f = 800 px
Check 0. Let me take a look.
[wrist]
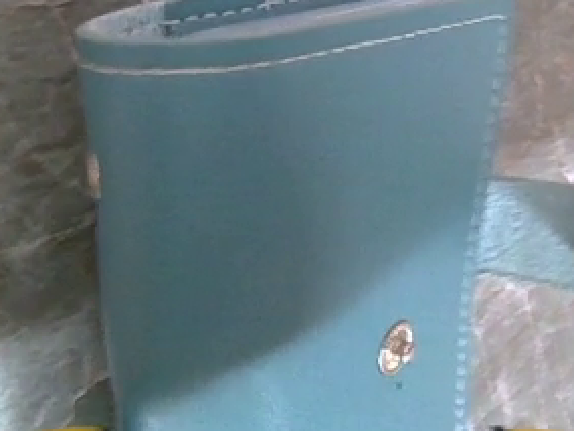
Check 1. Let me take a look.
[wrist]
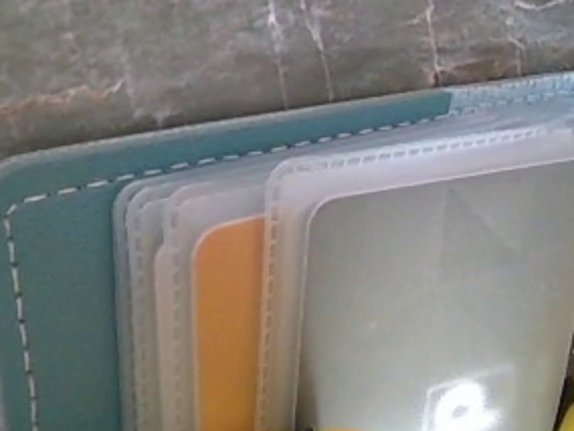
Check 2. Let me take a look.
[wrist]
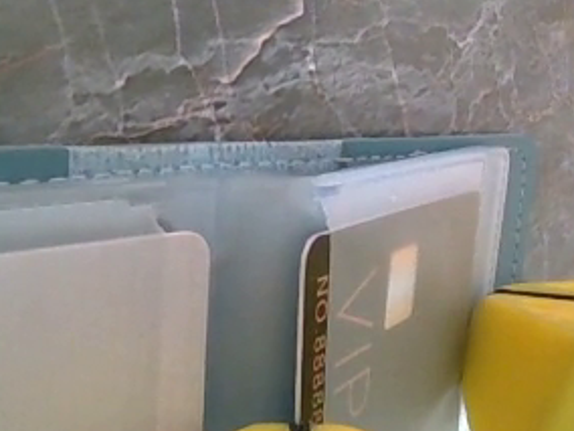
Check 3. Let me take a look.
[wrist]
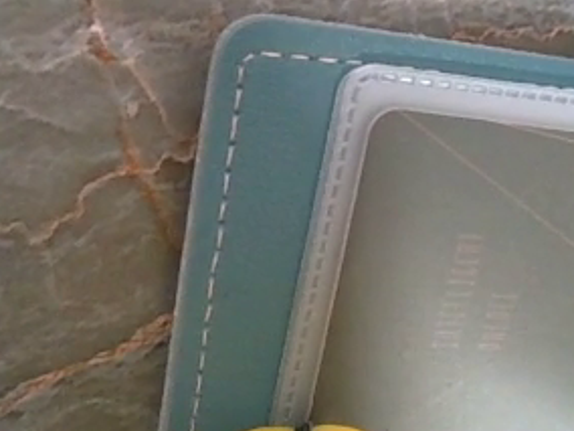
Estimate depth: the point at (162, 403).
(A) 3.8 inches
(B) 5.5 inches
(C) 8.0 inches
(A)
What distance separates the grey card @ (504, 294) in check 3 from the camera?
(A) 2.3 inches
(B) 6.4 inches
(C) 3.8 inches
(C)
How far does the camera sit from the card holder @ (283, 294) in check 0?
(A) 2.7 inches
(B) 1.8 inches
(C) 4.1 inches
(C)
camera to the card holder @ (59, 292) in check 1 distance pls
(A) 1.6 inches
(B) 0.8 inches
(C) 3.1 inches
(C)
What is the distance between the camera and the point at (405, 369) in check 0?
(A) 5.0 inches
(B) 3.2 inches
(A)
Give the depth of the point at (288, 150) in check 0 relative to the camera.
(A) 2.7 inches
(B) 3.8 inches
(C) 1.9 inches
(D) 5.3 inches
(B)
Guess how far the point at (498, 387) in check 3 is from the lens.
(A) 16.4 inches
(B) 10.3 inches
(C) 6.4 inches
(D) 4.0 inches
(D)
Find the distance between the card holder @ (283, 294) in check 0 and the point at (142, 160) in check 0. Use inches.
1.0 inches
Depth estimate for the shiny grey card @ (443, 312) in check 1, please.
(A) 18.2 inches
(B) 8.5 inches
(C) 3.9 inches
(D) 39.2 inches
(C)
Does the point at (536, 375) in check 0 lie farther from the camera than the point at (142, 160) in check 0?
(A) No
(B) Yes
(B)
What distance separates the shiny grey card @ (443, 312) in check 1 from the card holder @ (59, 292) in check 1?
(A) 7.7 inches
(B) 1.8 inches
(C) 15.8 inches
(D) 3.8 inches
(B)
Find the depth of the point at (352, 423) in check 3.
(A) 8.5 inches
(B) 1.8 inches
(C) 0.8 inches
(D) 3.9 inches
(D)
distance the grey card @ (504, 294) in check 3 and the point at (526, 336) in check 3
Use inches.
0.3 inches
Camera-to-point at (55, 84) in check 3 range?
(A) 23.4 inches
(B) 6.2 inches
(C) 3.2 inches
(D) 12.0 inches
(C)
